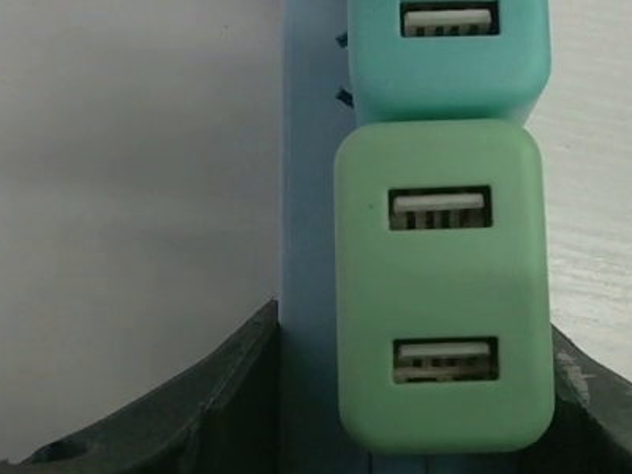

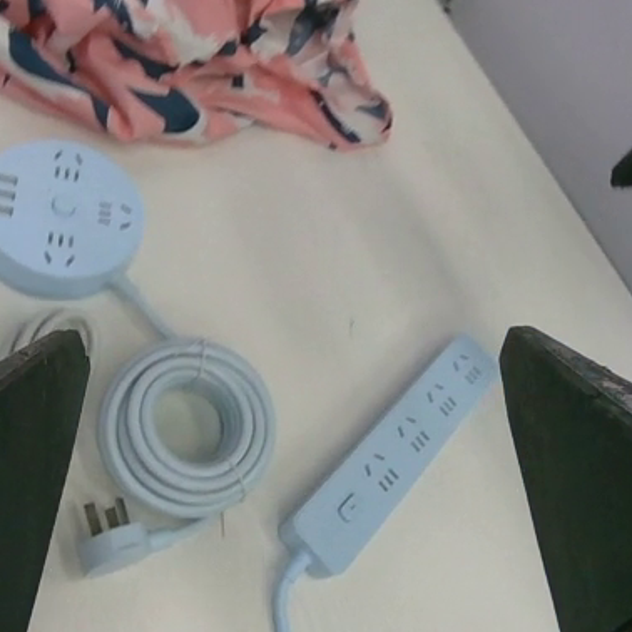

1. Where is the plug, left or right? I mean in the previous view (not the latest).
right
